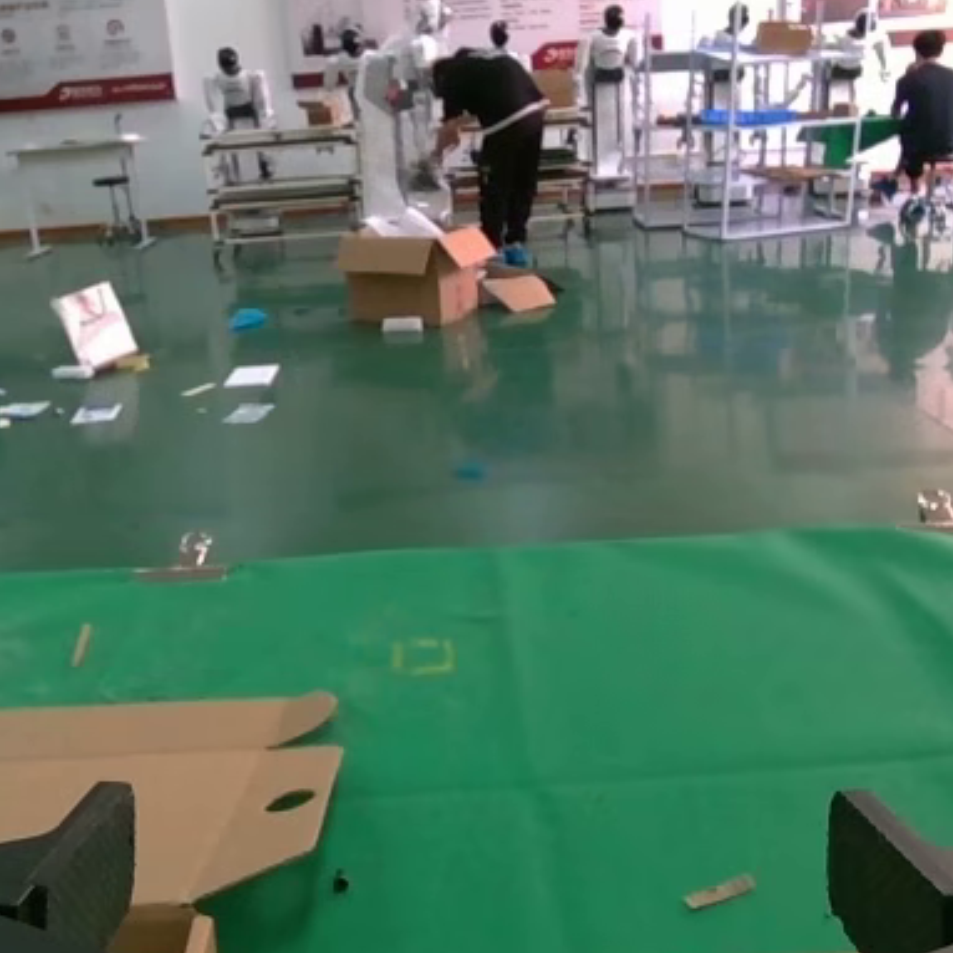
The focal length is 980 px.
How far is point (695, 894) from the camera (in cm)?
43.2
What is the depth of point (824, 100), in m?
5.94
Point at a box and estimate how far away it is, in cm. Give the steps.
Position in the image: (399, 274)
Edges: (347, 278), (476, 275)
Size in pixels = √((476 − 347)² + (278 − 275)²) = 129 px
Actual size ≈ 63.1 cm
Distance = focal length × actual size ÷ size in pixels = 980 × 63.1 ÷ 129 = 479.4 cm
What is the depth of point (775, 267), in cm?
543.4
